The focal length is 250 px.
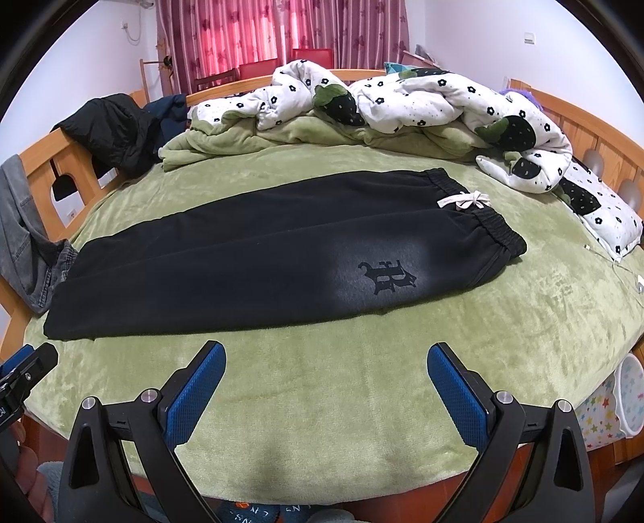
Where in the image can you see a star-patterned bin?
(616,406)

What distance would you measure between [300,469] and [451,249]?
1.121 feet

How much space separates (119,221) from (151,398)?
0.731 meters

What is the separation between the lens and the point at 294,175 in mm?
572

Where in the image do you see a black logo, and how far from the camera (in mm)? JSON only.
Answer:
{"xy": [388, 277], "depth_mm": 309}

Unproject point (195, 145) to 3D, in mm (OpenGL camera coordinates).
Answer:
(-466, 458, -710)

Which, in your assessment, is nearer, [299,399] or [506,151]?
[299,399]

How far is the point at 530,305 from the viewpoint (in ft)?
0.898

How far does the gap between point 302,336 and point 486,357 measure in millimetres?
219

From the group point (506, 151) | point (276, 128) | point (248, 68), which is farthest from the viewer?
point (248, 68)

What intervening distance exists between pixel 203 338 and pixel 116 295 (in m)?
0.209

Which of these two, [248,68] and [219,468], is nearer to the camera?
[219,468]

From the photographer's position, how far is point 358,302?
11.34 inches

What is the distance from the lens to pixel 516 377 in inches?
8.29

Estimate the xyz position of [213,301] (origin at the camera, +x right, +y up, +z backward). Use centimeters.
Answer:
(-14.4, -3.5, -29.6)

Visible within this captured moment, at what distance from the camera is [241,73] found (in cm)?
156.8

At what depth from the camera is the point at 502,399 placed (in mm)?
62

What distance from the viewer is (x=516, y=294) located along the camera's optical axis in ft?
0.956

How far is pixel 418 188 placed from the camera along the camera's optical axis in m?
0.462
